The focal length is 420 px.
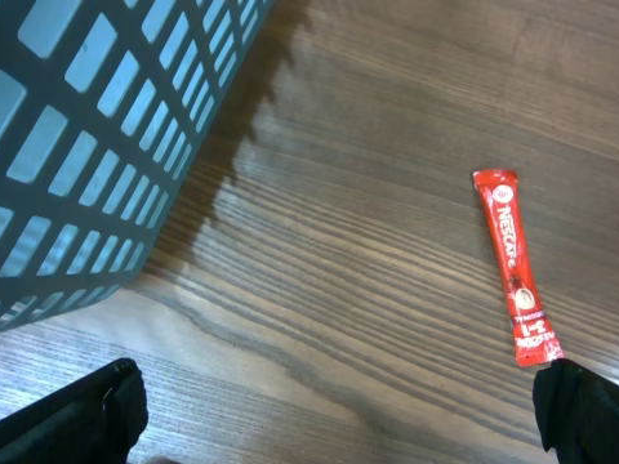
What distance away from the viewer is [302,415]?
0.308 metres

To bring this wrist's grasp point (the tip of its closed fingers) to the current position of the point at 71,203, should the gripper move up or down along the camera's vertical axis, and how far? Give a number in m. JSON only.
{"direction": "up", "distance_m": 0.046}

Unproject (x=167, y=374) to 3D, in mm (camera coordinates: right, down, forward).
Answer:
(-103, 104, 315)

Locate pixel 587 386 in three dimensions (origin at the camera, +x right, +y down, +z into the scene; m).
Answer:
(0.054, 0.030, 0.077)

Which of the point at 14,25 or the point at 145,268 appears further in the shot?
the point at 145,268

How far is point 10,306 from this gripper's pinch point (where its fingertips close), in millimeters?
154

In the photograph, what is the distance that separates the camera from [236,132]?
340 millimetres

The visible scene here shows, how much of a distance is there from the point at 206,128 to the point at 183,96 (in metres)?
0.075

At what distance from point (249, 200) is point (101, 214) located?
12.7 centimetres

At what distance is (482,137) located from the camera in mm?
333

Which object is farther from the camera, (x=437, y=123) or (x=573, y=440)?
(x=437, y=123)

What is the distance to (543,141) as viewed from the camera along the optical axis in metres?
0.331

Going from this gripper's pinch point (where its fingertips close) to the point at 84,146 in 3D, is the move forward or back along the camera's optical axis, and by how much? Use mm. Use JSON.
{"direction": "forward", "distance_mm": 84}

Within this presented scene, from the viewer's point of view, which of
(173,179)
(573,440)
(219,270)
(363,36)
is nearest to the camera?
(573,440)

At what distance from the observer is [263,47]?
0.350 metres

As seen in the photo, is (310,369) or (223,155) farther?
(223,155)

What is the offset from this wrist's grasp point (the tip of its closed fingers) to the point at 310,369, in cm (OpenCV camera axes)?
(-0.7, 6.8, 21.7)

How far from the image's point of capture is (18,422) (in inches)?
2.71

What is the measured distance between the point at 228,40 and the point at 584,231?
1.001 feet

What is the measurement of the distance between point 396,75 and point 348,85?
0.041 meters

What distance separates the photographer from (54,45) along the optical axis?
13.7 cm

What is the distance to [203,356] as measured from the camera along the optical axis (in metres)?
0.316

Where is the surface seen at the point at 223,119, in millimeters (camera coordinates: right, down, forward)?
(-67, -90, 341)

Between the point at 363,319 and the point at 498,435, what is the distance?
0.134 m

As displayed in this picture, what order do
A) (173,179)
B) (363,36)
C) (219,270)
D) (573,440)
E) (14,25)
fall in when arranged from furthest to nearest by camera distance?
1. (363,36)
2. (219,270)
3. (173,179)
4. (14,25)
5. (573,440)

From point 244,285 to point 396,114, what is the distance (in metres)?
0.183

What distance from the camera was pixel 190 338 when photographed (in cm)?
31.9
